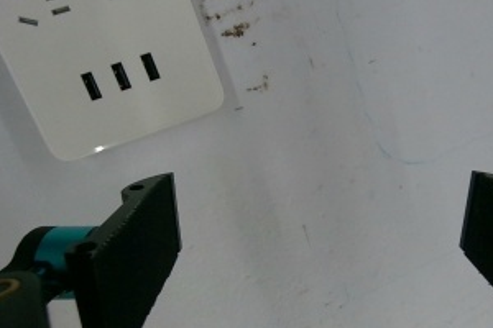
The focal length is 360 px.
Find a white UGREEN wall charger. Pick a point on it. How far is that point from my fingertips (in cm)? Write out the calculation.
Where the fingertips would meet: at (310, 190), depth ≈ 11.2 cm
White UGREEN wall charger: at (97, 35), depth ≈ 15.9 cm
Forward = object depth - fingertip depth = 15.9 - 11.2 = 4.7 cm
Right of the fingertips ≈ -9.2 cm
Down from the fingertips ≈ -6.7 cm
Total distance = sqrt(forward^2 + right^2 + down^2) = sqrt(4.7^2 + (-9.2)^2 + (-6.7)^2) = 12.3 cm
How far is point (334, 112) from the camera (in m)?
0.219
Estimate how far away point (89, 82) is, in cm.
16.1
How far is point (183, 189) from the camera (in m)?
0.206
